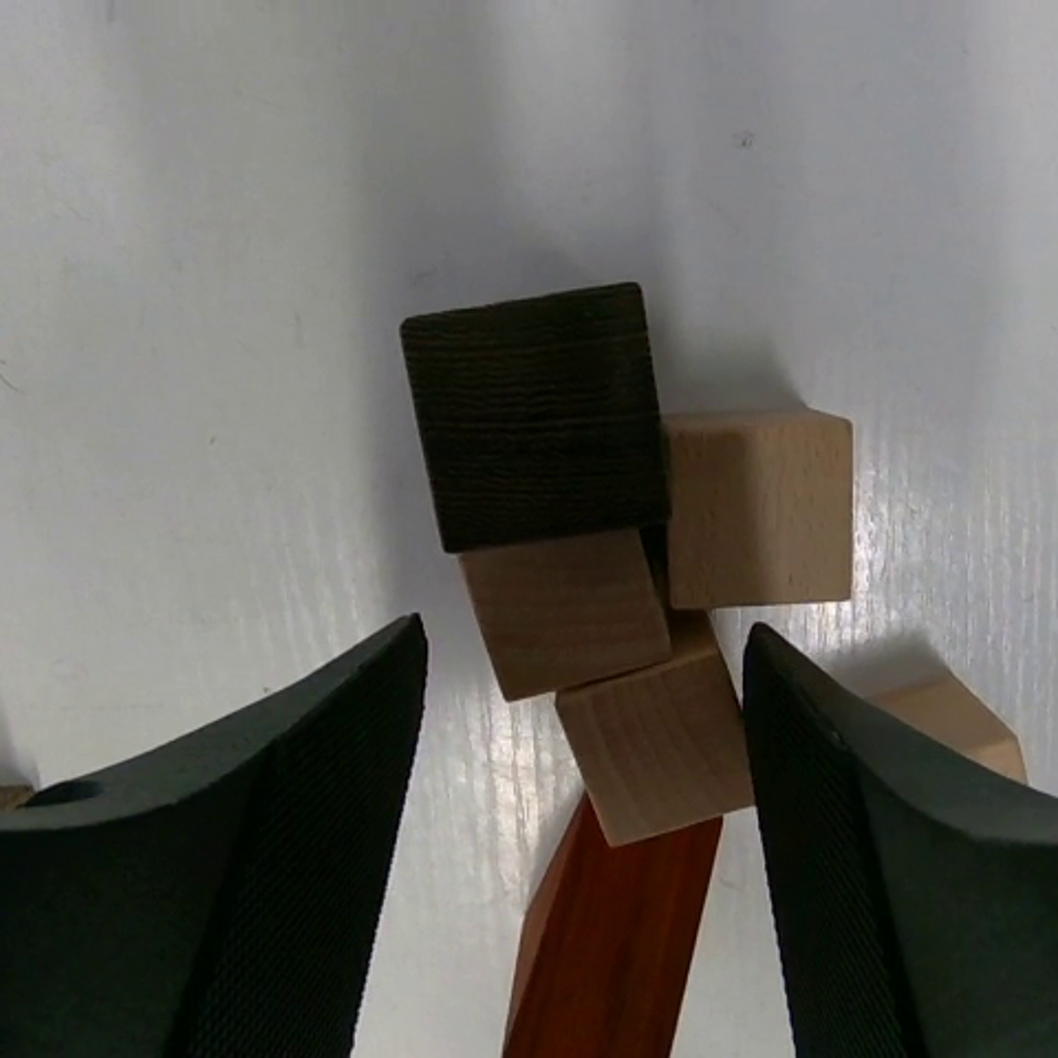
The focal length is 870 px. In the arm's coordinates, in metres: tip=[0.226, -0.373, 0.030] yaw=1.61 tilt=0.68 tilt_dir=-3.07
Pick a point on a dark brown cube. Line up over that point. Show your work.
Dark brown cube: pixel (538, 419)
Where the gripper would land: (579, 637)
Offset right in the image: about -0.002 m
Offset up in the image: about 0.039 m
Image right, in the arm's axes = (cos(yaw), sin(yaw)) = (cos(1.61), sin(1.61)) = (-0.039, 0.999)
Image up, in the arm's axes = (-sin(yaw), cos(yaw)) = (-0.999, -0.039)
Move = offset right * image right + offset up * image up = -0.002 * (-0.039, 0.999) + 0.039 * (-0.999, -0.039) = (-0.039, -0.004) m
Target = tip + move = (0.226, -0.373) + (-0.039, -0.004) = (0.187, -0.377) m
Length of the move = sqrt((-0.039)^2 + (-0.004)^2) = 0.039 m
Lined up before moving (within 0.02 m)? 0.039 >= 0.02, so no
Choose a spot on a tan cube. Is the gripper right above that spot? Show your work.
Tan cube: pixel (761, 508)
Where the gripper would land: (579, 637)
Offset right in the image: about 0.029 m
Offset up in the image: about 0.024 m
Image right, in the arm's axes = (cos(yaw), sin(yaw)) = (cos(1.61), sin(1.61)) = (-0.039, 0.999)
Image up, in the arm's axes = (-sin(yaw), cos(yaw)) = (-0.999, -0.039)
Move = offset right * image right + offset up * image up = 0.029 * (-0.039, 0.999) + 0.024 * (-0.999, -0.039) = (-0.025, 0.028) m
Target = tip + move = (0.226, -0.373) + (-0.025, 0.028) = (0.201, -0.345) m
Length of the move = sqrt((-0.025)^2 + 0.028^2) = 0.038 m
Lined up (within 0.02 m)? 0.038 >= 0.02, so no
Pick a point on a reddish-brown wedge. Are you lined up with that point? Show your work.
Reddish-brown wedge: pixel (613, 937)
Where the gripper would land: (579, 637)
Offset right in the image: about 0.006 m
Offset up in the image: about -0.064 m
Image right, in the arm's axes = (cos(yaw), sin(yaw)) = (cos(1.61), sin(1.61)) = (-0.039, 0.999)
Image up, in the arm's axes = (-sin(yaw), cos(yaw)) = (-0.999, -0.039)
Move = offset right * image right + offset up * image up = 0.006 * (-0.039, 0.999) + (-0.064) * (-0.999, -0.039) = (0.064, 0.008) m
Target = tip + move = (0.226, -0.373) + (0.064, 0.008) = (0.290, -0.365) m
Length of the move = sqrt(0.064^2 + 0.008^2) = 0.064 m
Lined up (within 0.02 m)? 0.064 >= 0.02, so no
